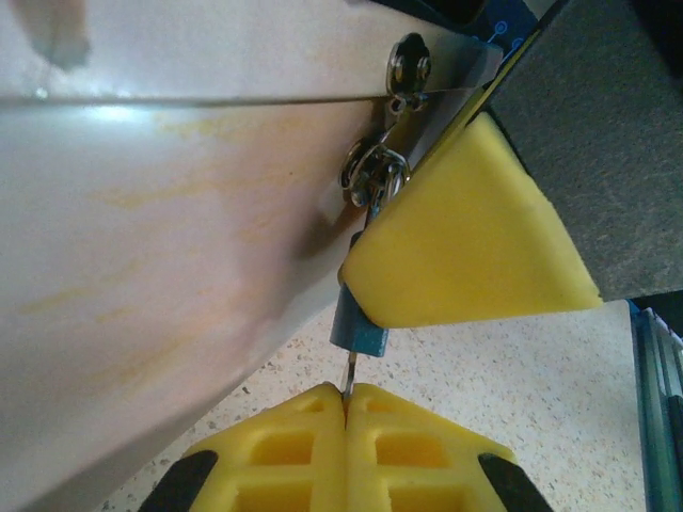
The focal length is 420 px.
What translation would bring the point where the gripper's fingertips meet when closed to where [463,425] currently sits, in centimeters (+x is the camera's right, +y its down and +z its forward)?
(6.8, 6.1, 14.0)

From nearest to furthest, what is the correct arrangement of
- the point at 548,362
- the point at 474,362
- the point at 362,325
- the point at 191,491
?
the point at 191,491
the point at 362,325
the point at 474,362
the point at 548,362

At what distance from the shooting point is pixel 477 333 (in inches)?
11.85

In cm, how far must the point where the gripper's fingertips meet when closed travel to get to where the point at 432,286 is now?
3.7

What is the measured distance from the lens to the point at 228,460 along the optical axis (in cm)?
6.1

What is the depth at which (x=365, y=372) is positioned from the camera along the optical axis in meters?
0.215

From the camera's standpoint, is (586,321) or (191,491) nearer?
(191,491)

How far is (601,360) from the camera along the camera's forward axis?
403 millimetres

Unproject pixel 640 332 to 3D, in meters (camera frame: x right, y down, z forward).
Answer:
(0.384, 0.099, 0.527)

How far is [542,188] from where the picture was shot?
63mm

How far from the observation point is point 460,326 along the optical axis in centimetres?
29.3

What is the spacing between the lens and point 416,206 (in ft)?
0.240

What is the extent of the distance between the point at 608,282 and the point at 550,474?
0.243 m

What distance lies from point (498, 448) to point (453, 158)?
0.047m

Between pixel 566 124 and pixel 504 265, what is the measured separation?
0.023 meters

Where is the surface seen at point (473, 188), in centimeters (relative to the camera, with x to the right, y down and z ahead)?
(2.1, -1.1, 6.7)

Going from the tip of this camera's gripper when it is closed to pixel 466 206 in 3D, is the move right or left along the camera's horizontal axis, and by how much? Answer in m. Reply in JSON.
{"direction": "right", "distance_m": 0.019}

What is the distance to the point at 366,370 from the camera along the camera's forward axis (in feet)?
0.710

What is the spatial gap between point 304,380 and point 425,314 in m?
0.125

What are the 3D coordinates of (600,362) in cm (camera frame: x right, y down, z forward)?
(25.0, 10.3, 39.8)

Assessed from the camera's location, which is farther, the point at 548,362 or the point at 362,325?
the point at 548,362

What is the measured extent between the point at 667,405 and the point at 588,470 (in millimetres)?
229

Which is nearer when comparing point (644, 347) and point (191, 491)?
point (191, 491)

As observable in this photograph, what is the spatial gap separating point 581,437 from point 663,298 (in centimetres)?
43.3

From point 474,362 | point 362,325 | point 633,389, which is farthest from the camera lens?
point 633,389

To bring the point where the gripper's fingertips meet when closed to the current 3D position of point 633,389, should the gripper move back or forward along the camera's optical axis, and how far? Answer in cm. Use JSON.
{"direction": "forward", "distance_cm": 30.8}

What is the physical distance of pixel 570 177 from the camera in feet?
0.202
